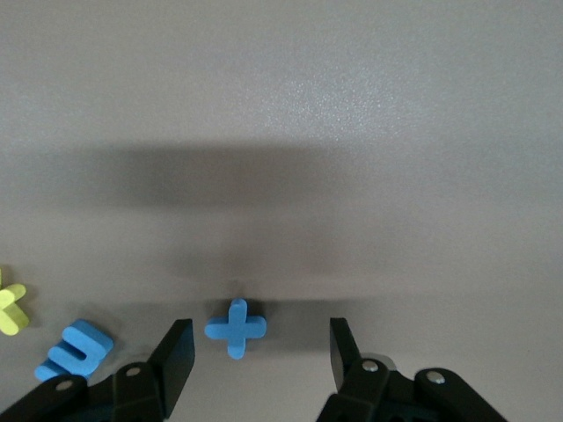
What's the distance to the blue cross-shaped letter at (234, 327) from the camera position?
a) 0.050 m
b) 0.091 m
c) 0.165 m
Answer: c
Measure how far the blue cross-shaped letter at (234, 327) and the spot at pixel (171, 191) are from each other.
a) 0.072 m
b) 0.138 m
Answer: a
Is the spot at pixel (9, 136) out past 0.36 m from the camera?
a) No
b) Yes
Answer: a
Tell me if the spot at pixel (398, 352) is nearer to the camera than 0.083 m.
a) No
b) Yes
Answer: a
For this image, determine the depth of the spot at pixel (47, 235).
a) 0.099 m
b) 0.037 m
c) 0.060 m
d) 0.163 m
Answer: d
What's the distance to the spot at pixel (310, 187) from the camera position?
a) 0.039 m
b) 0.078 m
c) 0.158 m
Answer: c
